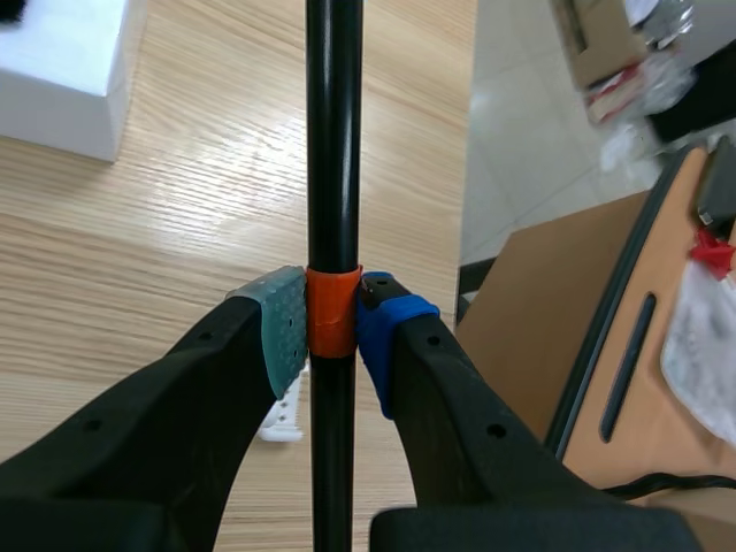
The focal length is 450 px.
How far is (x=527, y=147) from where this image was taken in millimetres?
1456

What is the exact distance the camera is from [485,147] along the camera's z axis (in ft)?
4.488

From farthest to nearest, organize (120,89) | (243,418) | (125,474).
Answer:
(120,89) → (243,418) → (125,474)

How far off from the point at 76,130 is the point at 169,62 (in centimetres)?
8.9

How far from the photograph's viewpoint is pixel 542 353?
0.488 m

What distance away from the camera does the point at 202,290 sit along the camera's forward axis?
272 millimetres

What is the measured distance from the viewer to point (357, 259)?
11.1 centimetres

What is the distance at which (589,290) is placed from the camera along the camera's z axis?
508 mm

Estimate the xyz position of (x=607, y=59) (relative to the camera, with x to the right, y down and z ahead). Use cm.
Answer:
(78.9, -72.9, 151.0)

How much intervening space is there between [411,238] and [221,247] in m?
0.141

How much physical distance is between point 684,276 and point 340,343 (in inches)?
20.52

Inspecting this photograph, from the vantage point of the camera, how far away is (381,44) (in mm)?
364

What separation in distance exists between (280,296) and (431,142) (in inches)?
11.96

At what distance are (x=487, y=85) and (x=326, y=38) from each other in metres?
1.470

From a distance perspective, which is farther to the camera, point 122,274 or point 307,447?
point 307,447

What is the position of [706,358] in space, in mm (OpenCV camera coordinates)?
(364, 93, 487)

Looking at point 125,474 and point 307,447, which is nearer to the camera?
point 125,474

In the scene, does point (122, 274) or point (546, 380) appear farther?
point (546, 380)

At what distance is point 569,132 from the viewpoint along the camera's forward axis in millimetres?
1571

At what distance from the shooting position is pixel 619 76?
153.0 centimetres

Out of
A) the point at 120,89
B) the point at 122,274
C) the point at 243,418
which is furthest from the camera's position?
the point at 122,274

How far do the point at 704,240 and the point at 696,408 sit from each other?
193 mm

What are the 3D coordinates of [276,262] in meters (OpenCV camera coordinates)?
(-0.065, -0.007, 0.295)
